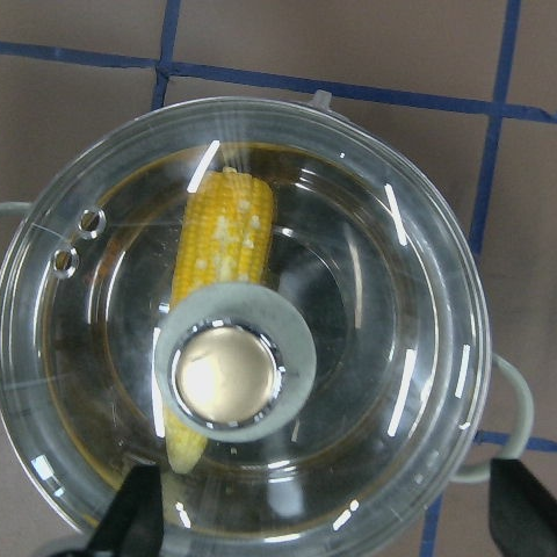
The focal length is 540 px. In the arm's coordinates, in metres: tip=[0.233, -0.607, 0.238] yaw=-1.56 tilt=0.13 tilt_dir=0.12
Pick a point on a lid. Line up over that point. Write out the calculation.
Lid: pixel (319, 432)
Going straight down, the gripper lands at: (306, 368)
Offset right in the picture ≈ 0.006 m
Offset up in the picture ≈ -0.031 m
Picture right, in the arm's axes = (cos(yaw), sin(yaw)) = (cos(-1.56), sin(-1.56)) = (0.011, -1.000)
Picture up, in the arm's axes = (-sin(yaw), cos(yaw)) = (1.000, 0.011)
Move = offset right × picture right + offset up × picture up = 0.006 × (0.011, -1.000) + (-0.031) × (1.000, 0.011) = (-0.031, -0.006) m
Target = tip + move = (0.233, -0.607) + (-0.031, -0.006) = (0.202, -0.613) m
Distance to move = √((-0.031)² + (-0.006)²) = 0.032 m
Lined up before the move (within 0.02 m)? 0.032 ≥ 0.02, so no
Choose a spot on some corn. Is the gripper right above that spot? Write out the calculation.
Corn: pixel (226, 229)
Going straight down, the gripper lands at: (306, 368)
Offset right in the picture ≈ -0.044 m
Offset up in the picture ≈ 0.090 m
Picture right, in the arm's axes = (cos(yaw), sin(yaw)) = (cos(-1.56), sin(-1.56)) = (0.011, -1.000)
Picture up, in the arm's axes = (-sin(yaw), cos(yaw)) = (1.000, 0.011)
Move = offset right × picture right + offset up × picture up = -0.044 × (0.011, -1.000) + 0.090 × (1.000, 0.011) = (0.090, 0.045) m
Target = tip + move = (0.233, -0.607) + (0.090, 0.045) = (0.323, -0.562) m
Distance to move = √(0.090² + 0.045²) = 0.101 m
Lined up (within 0.02 m)? 0.101 ≥ 0.02, so no
